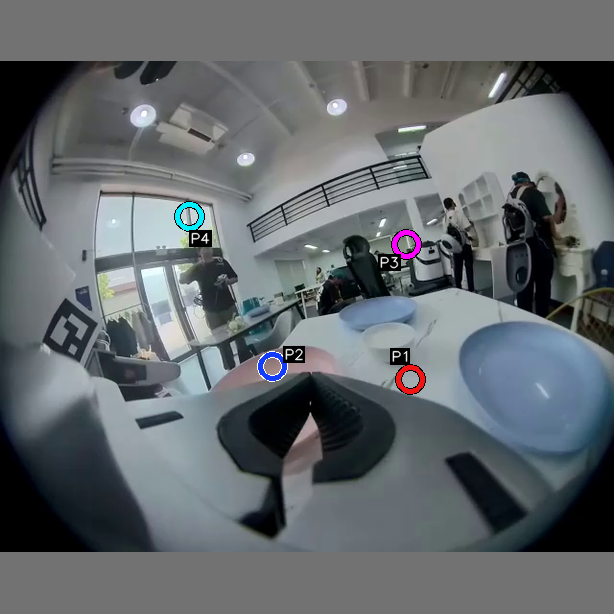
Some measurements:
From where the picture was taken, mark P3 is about 6.85 m away.
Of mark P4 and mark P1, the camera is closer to mark P1.
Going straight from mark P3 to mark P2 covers 9.08 m.
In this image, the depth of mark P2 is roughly 0.32 m.
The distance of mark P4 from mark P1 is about 5.59 m.
